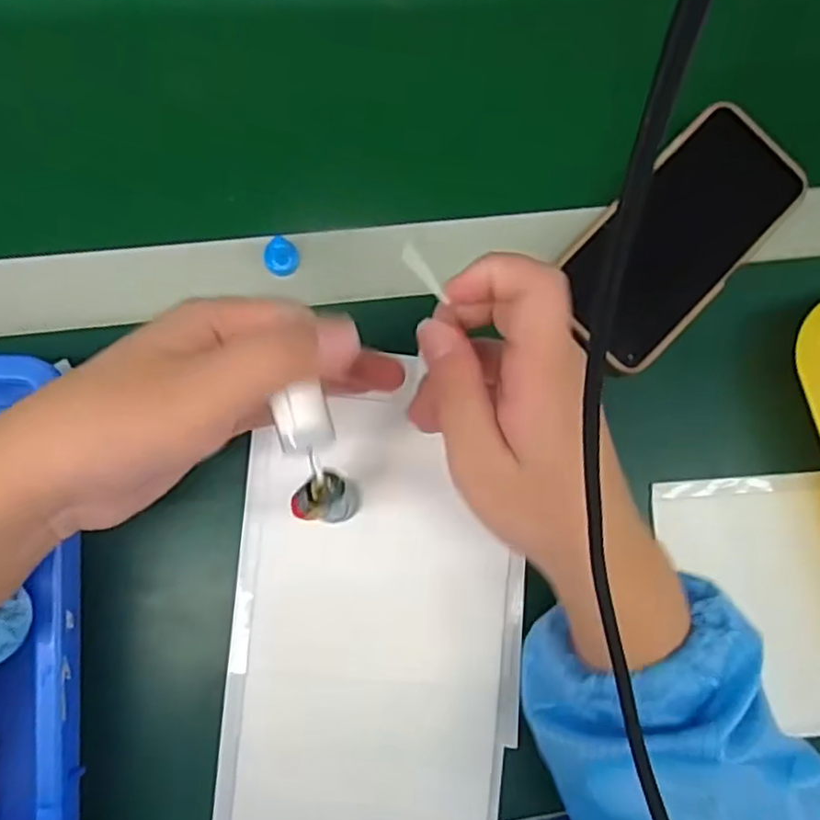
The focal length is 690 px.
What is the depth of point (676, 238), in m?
0.387
